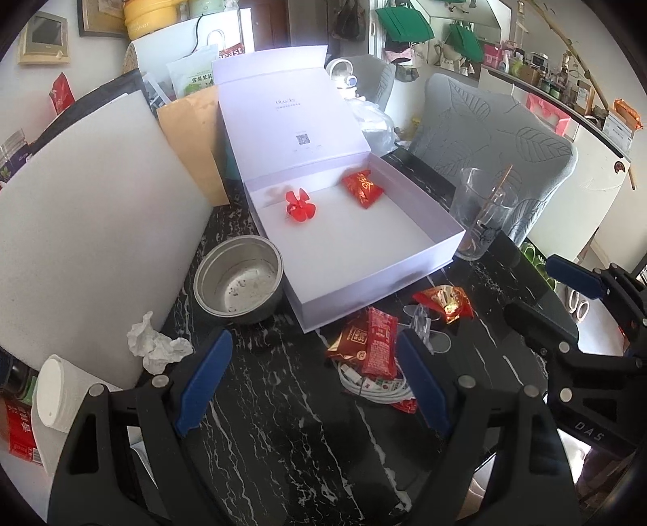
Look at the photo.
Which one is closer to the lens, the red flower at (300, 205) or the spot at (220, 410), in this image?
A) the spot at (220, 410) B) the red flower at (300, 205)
A
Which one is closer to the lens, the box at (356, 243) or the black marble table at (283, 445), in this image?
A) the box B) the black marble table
B
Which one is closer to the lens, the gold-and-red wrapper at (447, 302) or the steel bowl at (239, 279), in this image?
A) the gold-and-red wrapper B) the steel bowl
A
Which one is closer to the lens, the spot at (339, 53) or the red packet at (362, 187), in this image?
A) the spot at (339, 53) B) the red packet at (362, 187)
B
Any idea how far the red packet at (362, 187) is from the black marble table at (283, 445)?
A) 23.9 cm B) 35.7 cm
B
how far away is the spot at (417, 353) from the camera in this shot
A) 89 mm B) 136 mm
A
